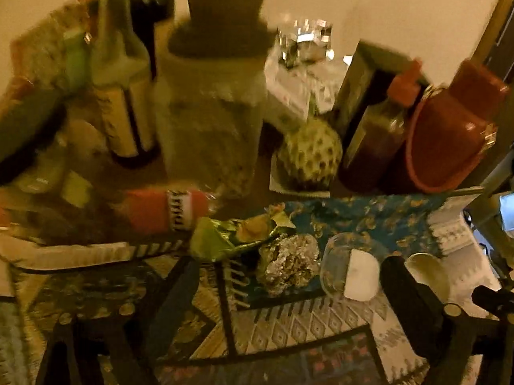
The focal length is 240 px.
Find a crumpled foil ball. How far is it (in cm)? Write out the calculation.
Position in the image: (289, 265)
Edges: (255, 273), (319, 252)
Apparent size = sqrt((319 - 255)^2 + (273 - 252)^2) = 67 px
Actual size ≈ 5.3 cm
Depth = focal length * actual size / apparent size = 240 * 5.3 / 67 = 19.0 cm
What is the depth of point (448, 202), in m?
0.26
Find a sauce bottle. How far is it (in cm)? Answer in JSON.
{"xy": [384, 131], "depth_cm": 24.0}
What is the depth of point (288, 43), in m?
0.35
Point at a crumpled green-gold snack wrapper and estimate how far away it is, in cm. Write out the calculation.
Position in the image: (241, 237)
Edges: (190, 240), (281, 234)
Apparent size = sqrt((281 - 190)^2 + (240 - 234)^2) = 91 px
Actual size ≈ 7.2 cm
Depth = focal length * actual size / apparent size = 240 * 7.2 / 91 = 19.0 cm
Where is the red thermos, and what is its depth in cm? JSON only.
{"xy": [456, 127], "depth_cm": 20.0}
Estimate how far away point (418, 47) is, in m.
0.44
